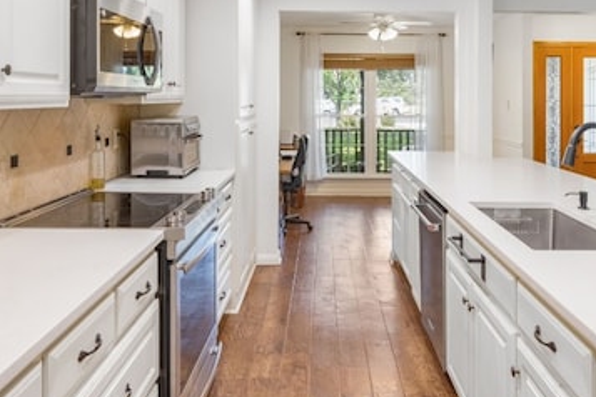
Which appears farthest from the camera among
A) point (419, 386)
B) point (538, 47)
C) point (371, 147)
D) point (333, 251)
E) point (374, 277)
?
point (371, 147)

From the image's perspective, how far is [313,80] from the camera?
8.38m

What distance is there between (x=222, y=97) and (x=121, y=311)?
2.35m

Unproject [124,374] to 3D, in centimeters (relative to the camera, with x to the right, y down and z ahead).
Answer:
(-48, 49, 174)

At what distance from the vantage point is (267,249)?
5034mm

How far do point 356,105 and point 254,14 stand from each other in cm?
423

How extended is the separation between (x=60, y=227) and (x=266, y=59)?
10.0 ft

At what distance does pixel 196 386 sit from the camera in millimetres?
2460

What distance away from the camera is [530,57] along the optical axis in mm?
7285

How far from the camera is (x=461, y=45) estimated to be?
4.79 meters

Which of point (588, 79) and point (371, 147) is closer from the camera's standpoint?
point (588, 79)

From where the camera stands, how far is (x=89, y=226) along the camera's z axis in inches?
88.3

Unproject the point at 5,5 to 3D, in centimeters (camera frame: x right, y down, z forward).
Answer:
(-79, -52, 166)

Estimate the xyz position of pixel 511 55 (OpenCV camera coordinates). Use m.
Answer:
(2.57, -1.72, 7.03)

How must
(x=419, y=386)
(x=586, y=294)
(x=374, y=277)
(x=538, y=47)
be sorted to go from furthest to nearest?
(x=538, y=47)
(x=374, y=277)
(x=419, y=386)
(x=586, y=294)

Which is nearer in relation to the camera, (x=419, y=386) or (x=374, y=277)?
(x=419, y=386)

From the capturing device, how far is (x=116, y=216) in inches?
94.9

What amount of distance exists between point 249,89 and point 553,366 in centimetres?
337

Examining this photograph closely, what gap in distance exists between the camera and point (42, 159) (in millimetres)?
2525

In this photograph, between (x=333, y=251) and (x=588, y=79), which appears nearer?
(x=333, y=251)

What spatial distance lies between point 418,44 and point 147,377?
724 centimetres

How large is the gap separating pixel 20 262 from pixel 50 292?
1.06ft

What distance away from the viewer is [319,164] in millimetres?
8576
